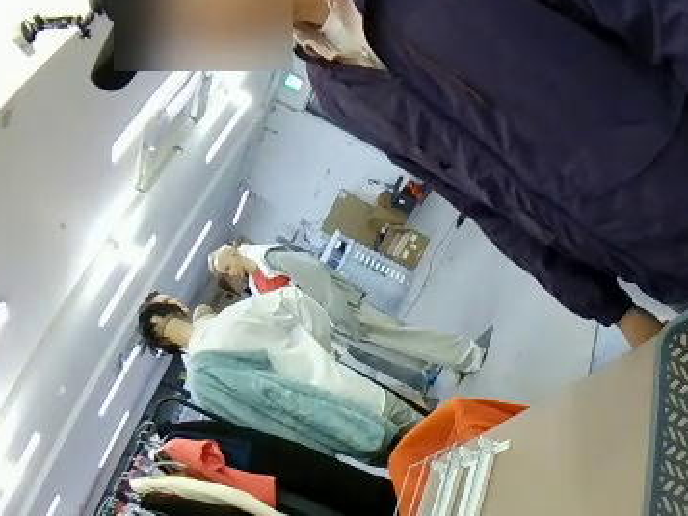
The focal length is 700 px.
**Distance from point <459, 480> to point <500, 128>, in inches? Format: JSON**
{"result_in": 27.1}

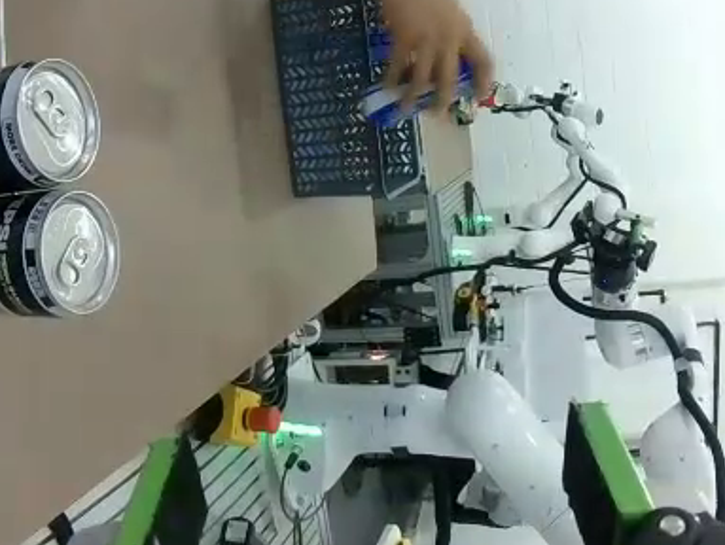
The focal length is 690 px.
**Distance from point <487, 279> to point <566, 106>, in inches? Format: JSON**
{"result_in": 77.8}

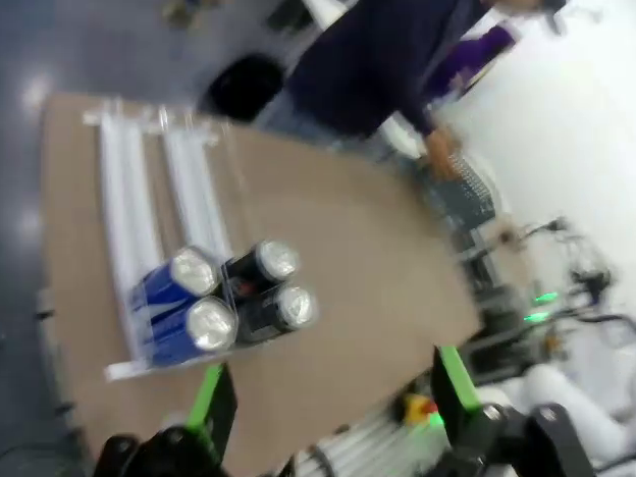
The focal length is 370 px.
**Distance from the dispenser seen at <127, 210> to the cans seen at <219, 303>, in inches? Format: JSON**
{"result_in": 8.9}

